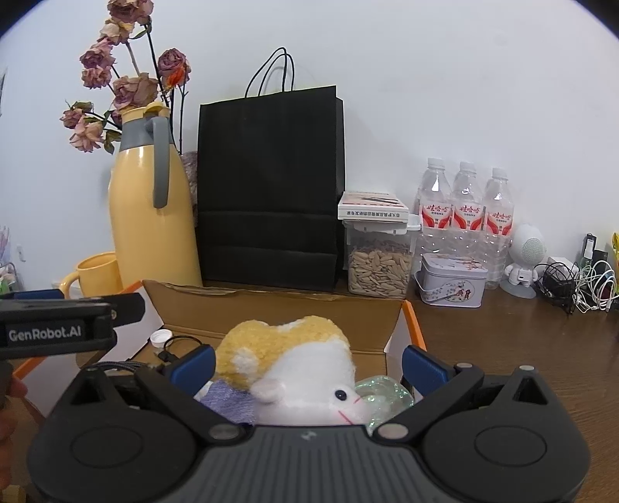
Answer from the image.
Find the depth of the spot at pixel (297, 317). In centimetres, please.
~31.1 centimetres

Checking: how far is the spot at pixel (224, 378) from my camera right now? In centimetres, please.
~20.0 centimetres

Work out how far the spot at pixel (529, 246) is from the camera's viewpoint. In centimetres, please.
~41.1 centimetres

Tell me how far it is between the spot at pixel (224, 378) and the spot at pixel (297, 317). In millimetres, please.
~127 millimetres

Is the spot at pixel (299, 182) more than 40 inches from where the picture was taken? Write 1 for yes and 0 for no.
0

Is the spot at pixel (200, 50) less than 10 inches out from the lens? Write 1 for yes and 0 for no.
0

